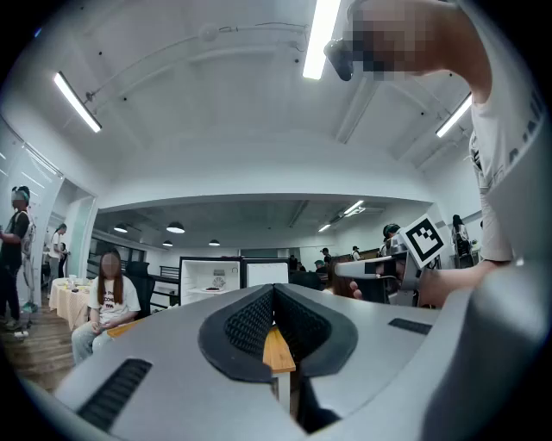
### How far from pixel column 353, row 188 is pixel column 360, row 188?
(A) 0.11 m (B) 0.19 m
B

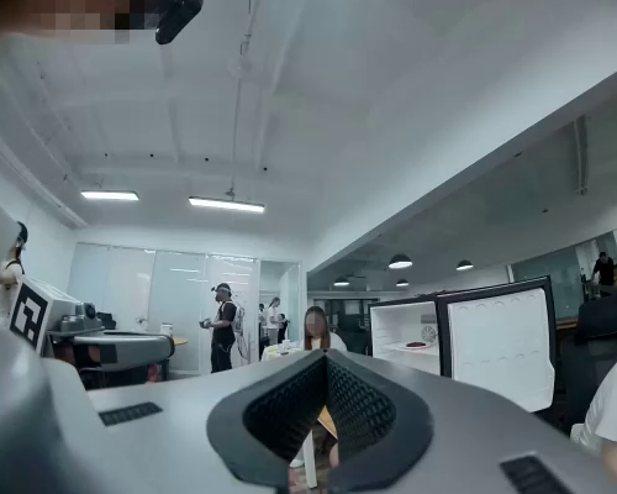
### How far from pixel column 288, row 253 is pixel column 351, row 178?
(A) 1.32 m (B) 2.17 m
B

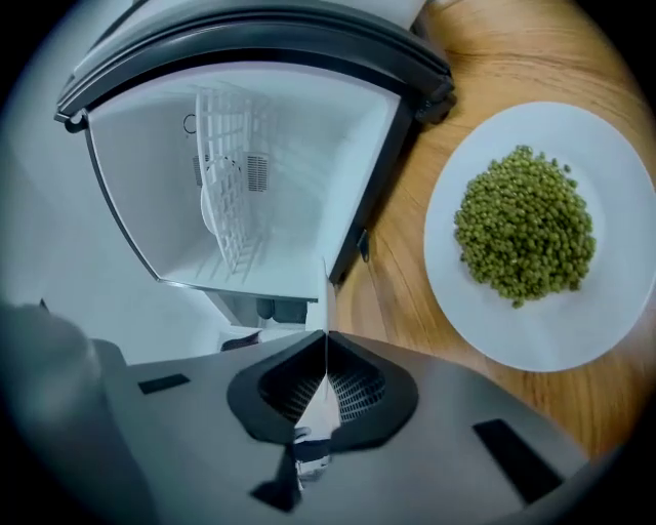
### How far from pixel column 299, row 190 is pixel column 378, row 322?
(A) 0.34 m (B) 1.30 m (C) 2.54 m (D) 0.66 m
A

